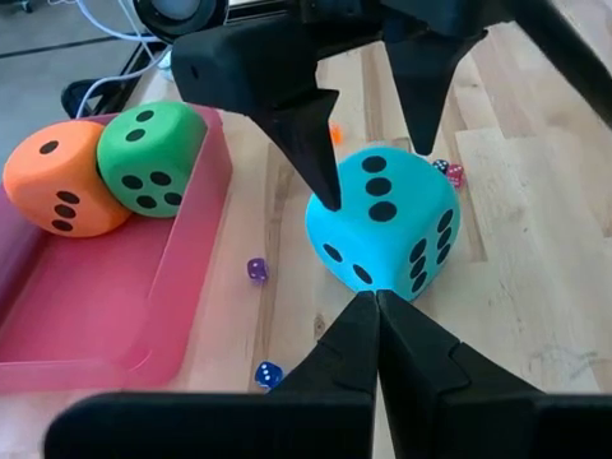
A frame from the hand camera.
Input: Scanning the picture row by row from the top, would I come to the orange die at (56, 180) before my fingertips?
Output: Yes.
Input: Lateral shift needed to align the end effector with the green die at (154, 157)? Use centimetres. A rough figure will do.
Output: It comes to 16cm to the left.
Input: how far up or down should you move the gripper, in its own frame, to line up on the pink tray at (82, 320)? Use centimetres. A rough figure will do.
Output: Move 12cm down.
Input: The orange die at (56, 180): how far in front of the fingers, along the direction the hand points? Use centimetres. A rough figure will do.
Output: It's 23cm.
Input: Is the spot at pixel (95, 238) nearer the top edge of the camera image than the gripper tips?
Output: Yes.
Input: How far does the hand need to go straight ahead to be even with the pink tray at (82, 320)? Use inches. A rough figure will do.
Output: About 8in along the axis.
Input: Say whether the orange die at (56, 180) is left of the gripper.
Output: Yes.
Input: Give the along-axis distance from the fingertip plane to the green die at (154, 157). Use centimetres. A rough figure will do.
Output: 24cm along the approach axis.
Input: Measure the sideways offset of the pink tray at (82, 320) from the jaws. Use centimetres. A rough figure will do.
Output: Estimate: 22cm to the left.
